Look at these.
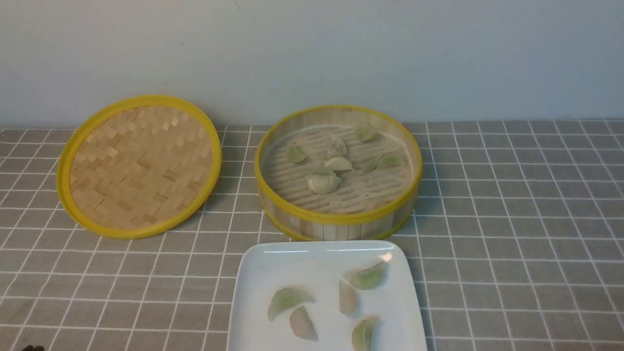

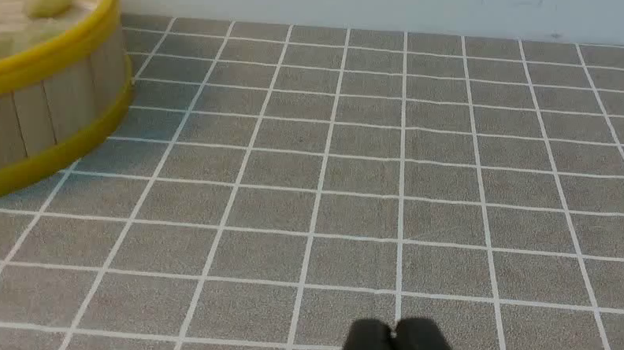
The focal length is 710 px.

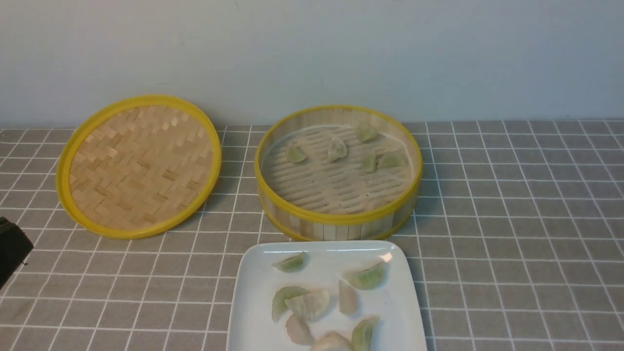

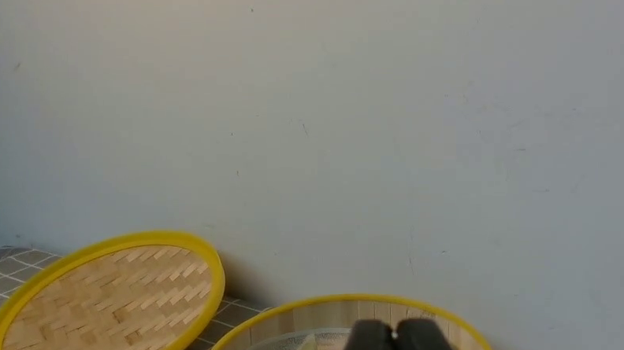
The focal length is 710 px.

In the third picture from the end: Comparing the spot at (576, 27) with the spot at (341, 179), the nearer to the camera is the spot at (341, 179).
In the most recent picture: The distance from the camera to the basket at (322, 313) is 745 millimetres.
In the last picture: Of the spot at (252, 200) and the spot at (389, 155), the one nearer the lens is the spot at (389, 155).
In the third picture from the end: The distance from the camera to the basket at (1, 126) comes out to 388 millimetres.
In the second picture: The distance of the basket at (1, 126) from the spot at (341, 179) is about 183 millimetres.
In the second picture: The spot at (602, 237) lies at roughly 371 millimetres from the camera.
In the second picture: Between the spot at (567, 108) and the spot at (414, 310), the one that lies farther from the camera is the spot at (567, 108).
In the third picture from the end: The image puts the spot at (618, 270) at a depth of 349 millimetres.
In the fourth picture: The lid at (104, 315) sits 841 millimetres from the camera.
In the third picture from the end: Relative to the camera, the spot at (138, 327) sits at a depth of 327 millimetres.
